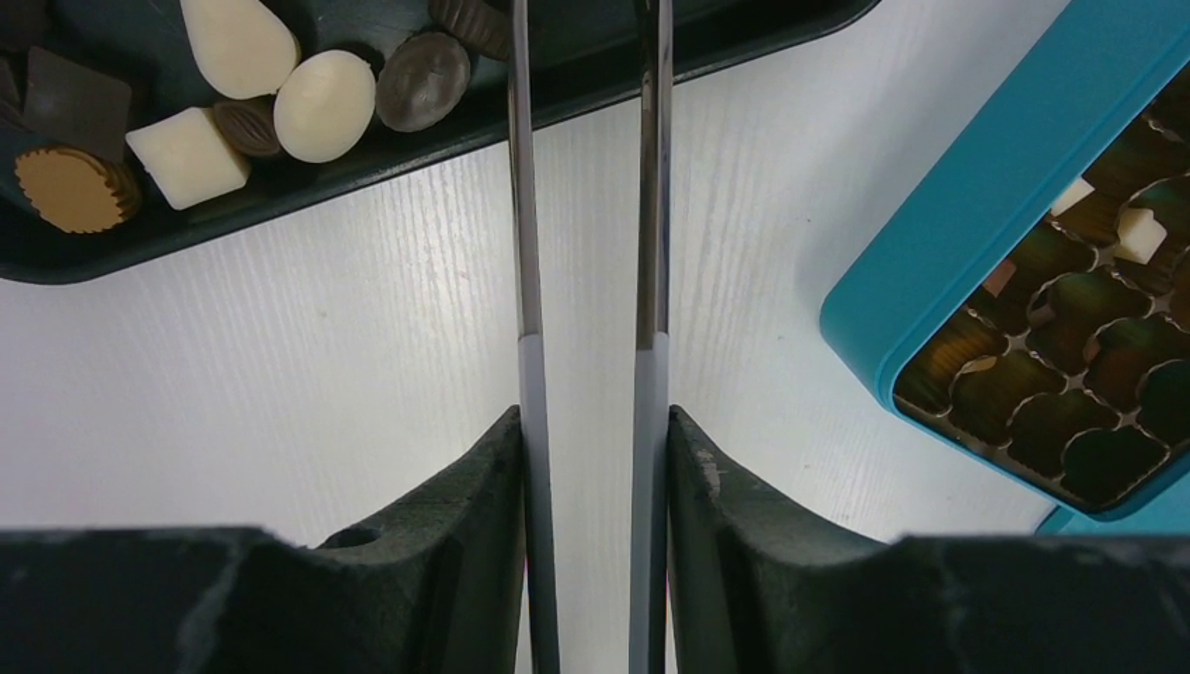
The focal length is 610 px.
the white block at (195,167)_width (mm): 27
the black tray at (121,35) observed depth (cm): 19
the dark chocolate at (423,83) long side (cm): 4
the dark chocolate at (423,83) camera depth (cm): 20
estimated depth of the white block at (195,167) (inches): 8
